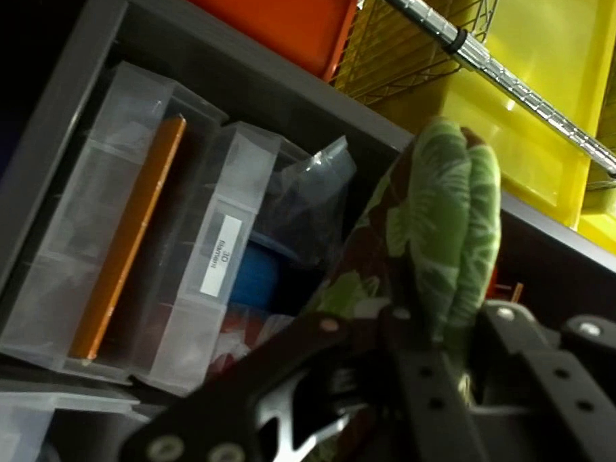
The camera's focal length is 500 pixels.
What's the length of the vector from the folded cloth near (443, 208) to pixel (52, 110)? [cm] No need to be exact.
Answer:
That's roughly 32 cm.
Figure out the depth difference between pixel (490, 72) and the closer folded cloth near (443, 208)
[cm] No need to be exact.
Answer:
Estimated 46 cm.
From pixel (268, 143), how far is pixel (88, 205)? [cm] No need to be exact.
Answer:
roughly 18 cm
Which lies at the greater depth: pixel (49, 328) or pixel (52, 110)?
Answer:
Pixel (49, 328) is further.
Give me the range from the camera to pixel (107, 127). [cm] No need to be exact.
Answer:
The depth is 45 cm.
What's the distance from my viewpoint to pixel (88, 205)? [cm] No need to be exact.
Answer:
44 cm.
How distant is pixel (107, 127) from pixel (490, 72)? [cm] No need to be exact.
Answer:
approx 43 cm
